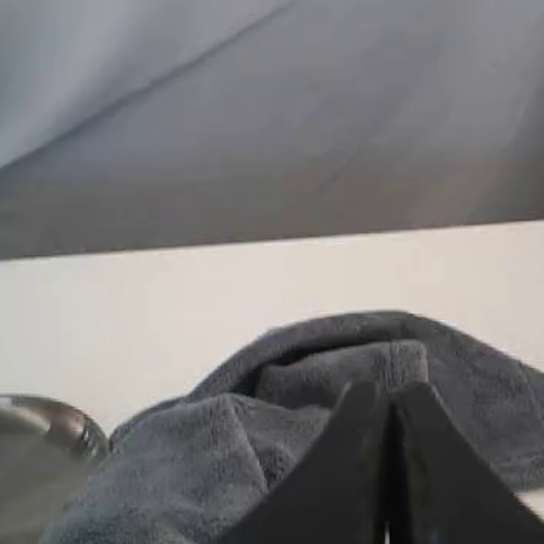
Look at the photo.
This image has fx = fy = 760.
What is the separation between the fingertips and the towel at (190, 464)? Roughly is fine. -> 30 cm
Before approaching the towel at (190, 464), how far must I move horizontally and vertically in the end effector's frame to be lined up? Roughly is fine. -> left: 10 cm, down: 16 cm
